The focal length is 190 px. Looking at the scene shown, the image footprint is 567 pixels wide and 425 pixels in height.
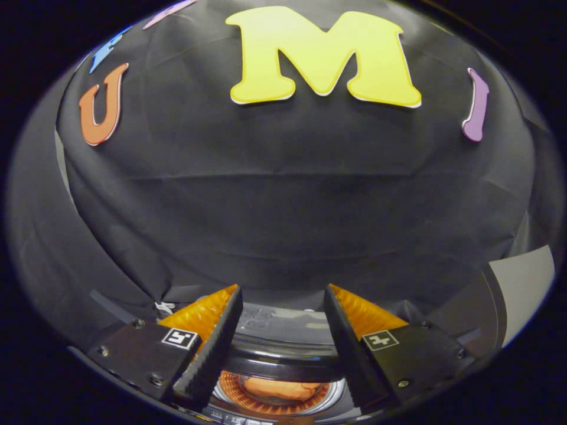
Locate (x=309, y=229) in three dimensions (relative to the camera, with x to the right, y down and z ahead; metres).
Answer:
(0.055, 0.042, 0.394)

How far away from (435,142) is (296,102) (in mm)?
271

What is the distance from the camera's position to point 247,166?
330 mm

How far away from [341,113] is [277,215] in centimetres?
25.2

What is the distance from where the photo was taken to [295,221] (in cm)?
38.7

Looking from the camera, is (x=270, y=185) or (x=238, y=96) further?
(x=270, y=185)

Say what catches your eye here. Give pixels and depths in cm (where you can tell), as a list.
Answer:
- booth (283, 200): 36.4 cm
- transparent curved panel (280, 321)

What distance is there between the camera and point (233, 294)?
0.434 ft

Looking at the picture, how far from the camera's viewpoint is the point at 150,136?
0.297 metres

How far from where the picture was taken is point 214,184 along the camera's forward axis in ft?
1.180

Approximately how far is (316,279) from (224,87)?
519 millimetres

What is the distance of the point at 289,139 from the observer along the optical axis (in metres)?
0.291

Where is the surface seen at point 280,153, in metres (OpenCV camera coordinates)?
(-0.005, -0.114, 0.309)

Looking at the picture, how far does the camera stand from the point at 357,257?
1.360 feet

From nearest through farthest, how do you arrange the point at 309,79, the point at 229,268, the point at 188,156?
the point at 309,79 < the point at 188,156 < the point at 229,268

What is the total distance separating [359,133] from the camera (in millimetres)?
268

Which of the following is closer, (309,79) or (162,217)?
(309,79)

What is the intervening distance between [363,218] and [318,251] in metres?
0.132
